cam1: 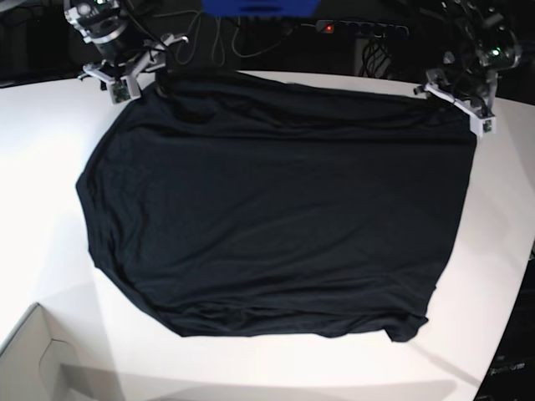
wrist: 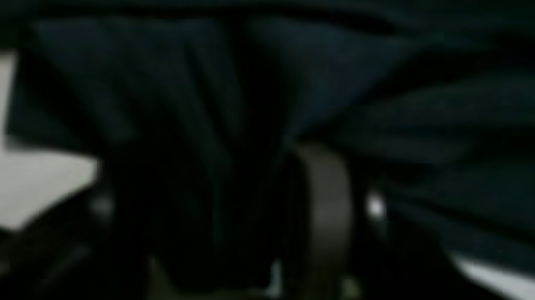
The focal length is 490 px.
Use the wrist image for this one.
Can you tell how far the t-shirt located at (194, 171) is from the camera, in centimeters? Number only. 10.5
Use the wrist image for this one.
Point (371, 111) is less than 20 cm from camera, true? yes
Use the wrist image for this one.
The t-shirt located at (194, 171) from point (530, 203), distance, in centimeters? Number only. 8.0
